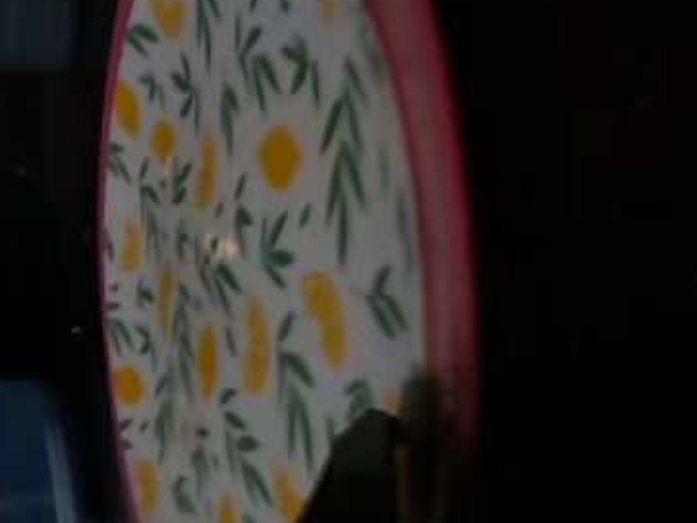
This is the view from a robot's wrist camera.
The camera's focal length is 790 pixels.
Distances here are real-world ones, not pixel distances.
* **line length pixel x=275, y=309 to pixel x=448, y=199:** 0.077 metres.
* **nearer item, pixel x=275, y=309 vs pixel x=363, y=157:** Pixel x=363, y=157.
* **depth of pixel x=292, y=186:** 0.158 metres.
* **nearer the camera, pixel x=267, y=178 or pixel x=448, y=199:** Pixel x=448, y=199.
